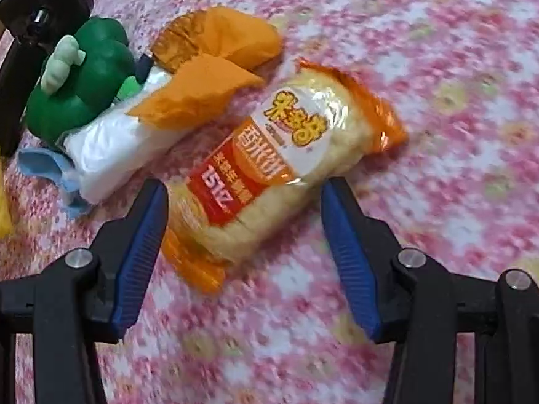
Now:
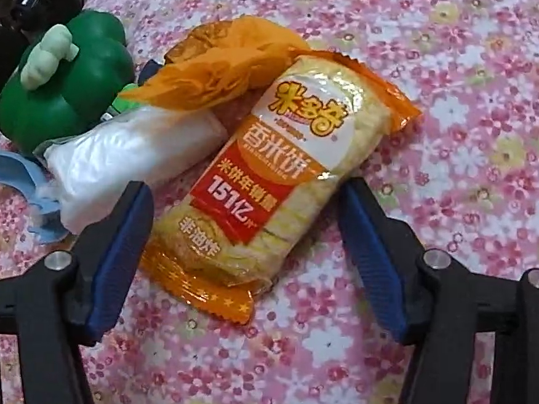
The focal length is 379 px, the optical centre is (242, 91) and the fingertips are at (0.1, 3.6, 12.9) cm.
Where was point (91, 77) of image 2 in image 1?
[98, 75]
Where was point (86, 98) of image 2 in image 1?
[95, 93]
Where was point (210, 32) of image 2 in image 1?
[185, 24]
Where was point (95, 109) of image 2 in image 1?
[103, 102]
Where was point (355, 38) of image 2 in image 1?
[311, 10]
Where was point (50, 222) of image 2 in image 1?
[75, 200]
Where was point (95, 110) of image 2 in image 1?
[104, 103]
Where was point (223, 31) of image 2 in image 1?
[194, 22]
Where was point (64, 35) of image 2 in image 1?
[71, 44]
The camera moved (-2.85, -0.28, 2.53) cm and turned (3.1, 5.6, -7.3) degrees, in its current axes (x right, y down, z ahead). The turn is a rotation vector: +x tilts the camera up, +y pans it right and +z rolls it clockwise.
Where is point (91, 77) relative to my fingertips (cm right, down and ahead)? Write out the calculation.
Same point in image 1: (98, 75)
Lens distortion: small
Without the rotation = (98, 75) rotated by (-3.1, -5.6, 7.3) degrees = (56, 74)
Disparity in x = 56 - 91 = -35 px
Pixels from centre = 56 - 242 = -186 px
Depth = (focal length * move right - pixels from centre * move ahead) / disparity = (379 * (-2.85) - (-186) * 2.53) / (-35) = (-1080.15 - (-470.58)) / (-35) = -609.57 / (-35) = 17.4 cm
Right of the camera: about -7.4 cm
Down from the camera: about -0.7 cm
Offset = (right, down, depth) - fingertips = (-7.4, -0.7, 17.4) - (0.1, 3.6, 12.9) = (-7.5, -4.3, 4.5) cm
Would closing now pinch that exact spot? no
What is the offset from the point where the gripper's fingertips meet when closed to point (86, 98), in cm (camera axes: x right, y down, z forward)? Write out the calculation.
Same point in image 1: (95, 93)
Lens distortion: small
Without the rotation = (95, 93) rotated by (-3.1, -5.6, 7.3) degrees = (50, 92)
Disparity in x = 50 - 86 = -36 px
Pixels from centre = 50 - 242 = -192 px
Depth = (focal length * move right - pixels from centre * move ahead) / disparity = (379 * (-2.85) - (-192) * 2.53) / (-36) = (-1080.15 - (-485.76)) / (-36) = -594.39 / (-36) = 16.5 cm
Right of the camera: about -7.2 cm
Down from the camera: about 0.3 cm
Offset = (right, down, depth) - fingertips = (-7.2, 0.3, 16.5) - (0.1, 3.6, 12.9) = (-7.3, -3.3, 3.6) cm
Would closing now pinch that exact spot? no
